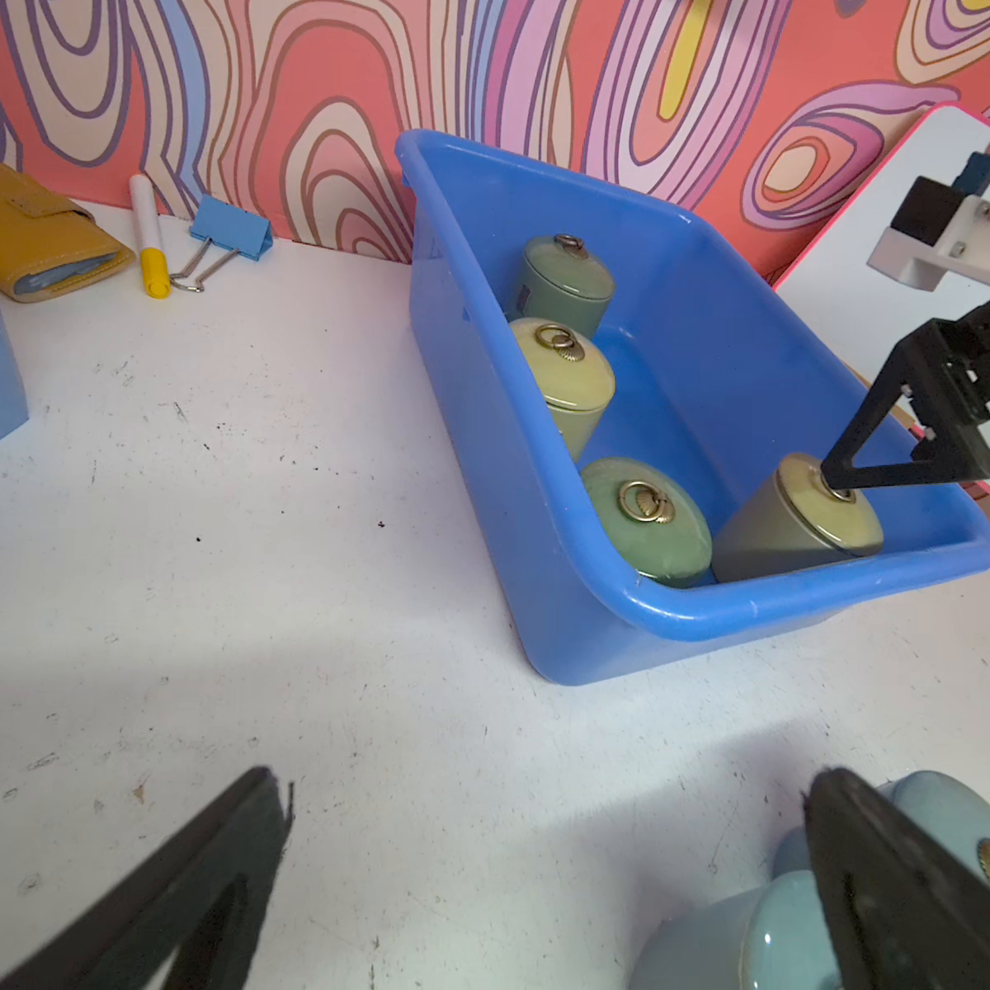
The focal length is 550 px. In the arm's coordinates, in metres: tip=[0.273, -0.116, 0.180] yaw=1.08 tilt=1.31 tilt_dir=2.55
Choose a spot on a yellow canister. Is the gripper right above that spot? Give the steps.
Yellow canister: pixel (802, 524)
Where the gripper would land: (377, 972)
Gap right in the picture ≈ 0.203 m
Gap up in the picture ≈ 0.203 m
Picture right, in the arm's axes = (cos(yaw), sin(yaw)) = (cos(1.08), sin(1.08)) = (0.471, 0.882)
Picture up, in the arm's axes = (-sin(yaw), cos(yaw)) = (-0.882, 0.471)
Move = gap right × picture right + gap up × picture up = 0.203 × (0.471, 0.882) + 0.203 × (-0.882, 0.471) = (-0.083, 0.275) m
Target = tip + move = (0.273, -0.116) + (-0.083, 0.275) = (0.190, 0.159) m
Length of the move = √((-0.083)² + 0.275²) = 0.287 m
Lined up (within 0.02 m)? 0.287 ≥ 0.02, so no
